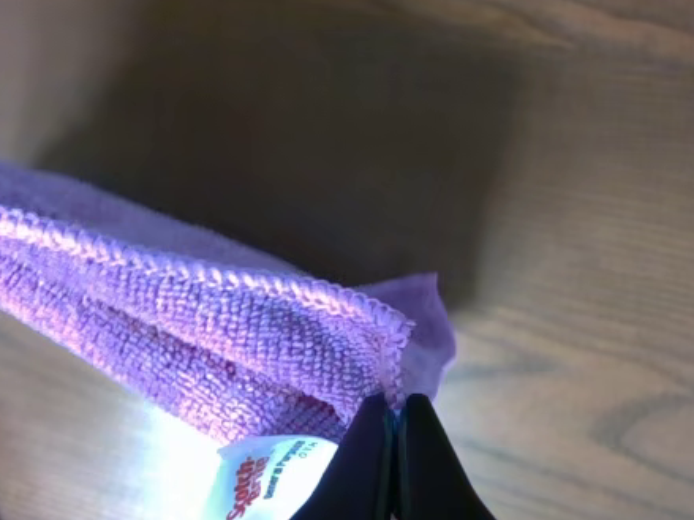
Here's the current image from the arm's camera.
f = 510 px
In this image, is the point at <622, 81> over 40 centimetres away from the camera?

no

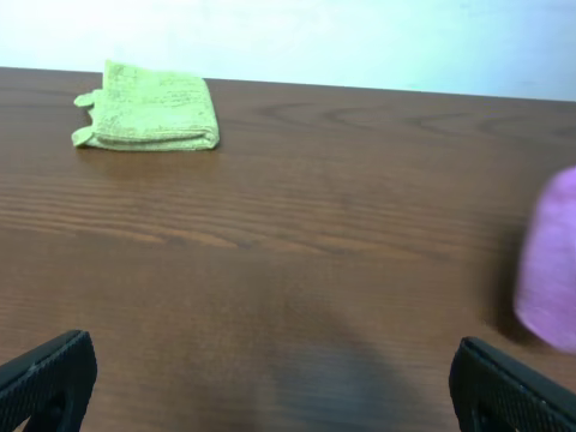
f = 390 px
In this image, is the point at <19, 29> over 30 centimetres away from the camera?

yes

